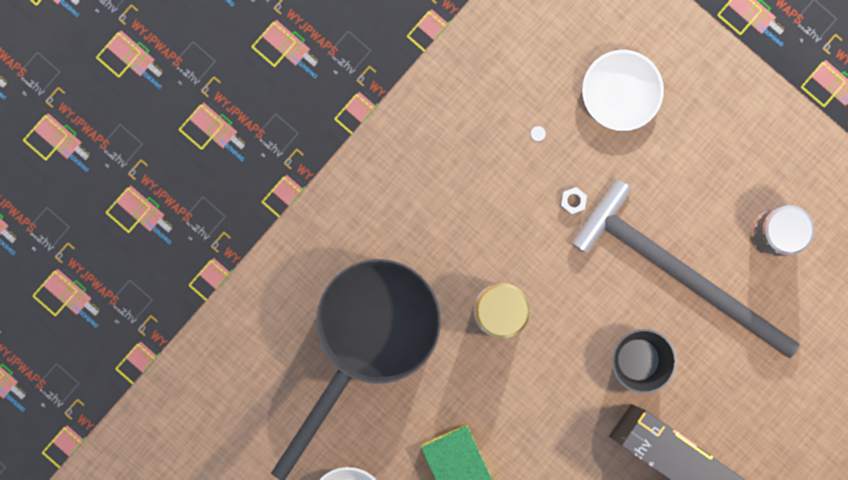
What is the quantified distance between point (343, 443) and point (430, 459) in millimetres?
128

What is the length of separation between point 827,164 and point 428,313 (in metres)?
0.603

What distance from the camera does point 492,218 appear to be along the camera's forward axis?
8.550 feet

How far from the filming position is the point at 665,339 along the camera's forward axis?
99.32 inches

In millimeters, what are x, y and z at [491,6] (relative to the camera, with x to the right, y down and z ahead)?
(96, -332, 2617)

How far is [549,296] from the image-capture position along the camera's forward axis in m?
2.602

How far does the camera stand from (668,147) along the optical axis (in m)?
2.610

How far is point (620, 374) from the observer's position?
8.384 feet

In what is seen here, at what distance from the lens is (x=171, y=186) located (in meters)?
3.304

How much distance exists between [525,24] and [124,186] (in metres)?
0.990

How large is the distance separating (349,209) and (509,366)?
31.6cm

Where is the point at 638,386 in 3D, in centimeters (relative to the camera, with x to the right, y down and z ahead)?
(29.7, 20.3, 255.0)

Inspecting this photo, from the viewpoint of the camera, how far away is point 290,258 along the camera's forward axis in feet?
8.543

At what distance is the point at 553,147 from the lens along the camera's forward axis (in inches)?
102.75
